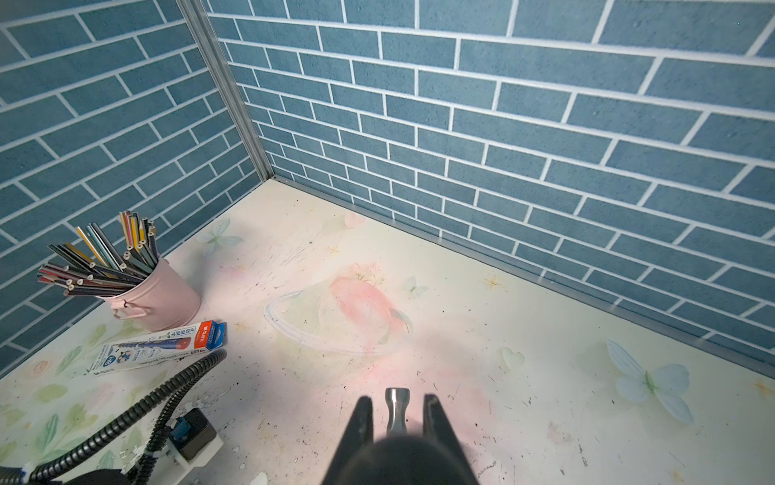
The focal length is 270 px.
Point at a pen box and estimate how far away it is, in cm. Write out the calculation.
Location: (135, 352)
Edge pixels: (153, 333), (160, 362)
Size in the image = sqrt((160 - 153)**2 + (362 - 333)**2) = 30 px
True size ~ 5.1 cm
Depth = focal length * true size / size in the image = 270 * 5.1 / 30 = 45.9 cm
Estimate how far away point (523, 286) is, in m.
0.510
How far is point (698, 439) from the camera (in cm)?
35.2
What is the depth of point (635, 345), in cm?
43.2
